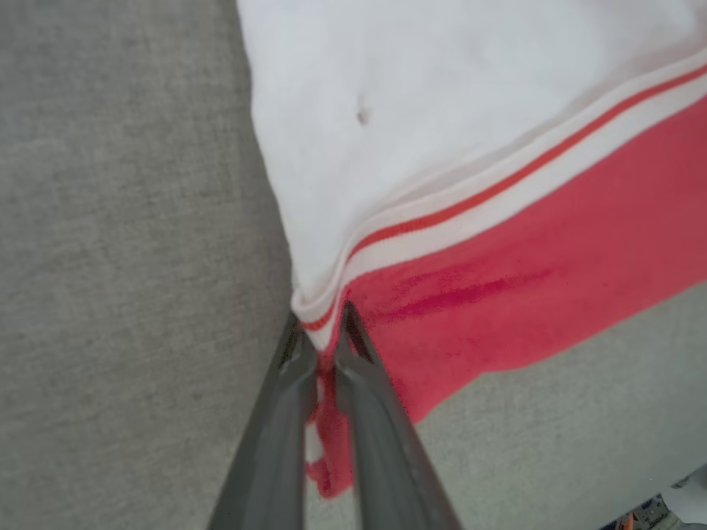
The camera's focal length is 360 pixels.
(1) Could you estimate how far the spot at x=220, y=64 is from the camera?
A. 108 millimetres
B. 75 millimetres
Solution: B
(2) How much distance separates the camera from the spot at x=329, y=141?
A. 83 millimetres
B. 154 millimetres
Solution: A
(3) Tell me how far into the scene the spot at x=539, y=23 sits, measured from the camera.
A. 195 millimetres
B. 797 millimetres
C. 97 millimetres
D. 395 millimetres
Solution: C
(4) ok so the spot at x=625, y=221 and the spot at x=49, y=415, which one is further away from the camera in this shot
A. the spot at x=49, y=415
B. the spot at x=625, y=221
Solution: B
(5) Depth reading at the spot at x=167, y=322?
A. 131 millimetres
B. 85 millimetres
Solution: B
